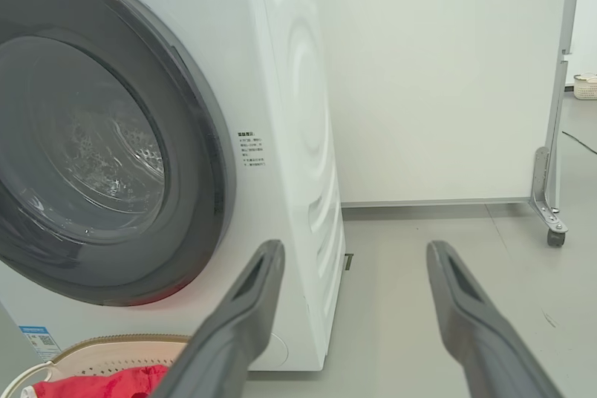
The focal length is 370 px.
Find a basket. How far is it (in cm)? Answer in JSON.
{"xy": [98, 356], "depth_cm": 60.2}
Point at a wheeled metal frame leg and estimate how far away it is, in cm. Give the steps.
Pixel: (546, 211)
Edge pixels: (535, 159), (555, 246)
Span in pixels = √((555 - 535)² + (246 - 159)²) = 89 px
True span ≈ 24.9 cm
Depth = focal length × true span / span in pixels = 370 × 24.9 / 89 = 103.5 cm
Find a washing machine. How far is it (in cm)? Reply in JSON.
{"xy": [101, 76], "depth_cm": 44.3}
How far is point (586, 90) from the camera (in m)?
2.463
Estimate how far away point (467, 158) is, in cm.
103.9
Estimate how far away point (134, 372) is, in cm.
56.0
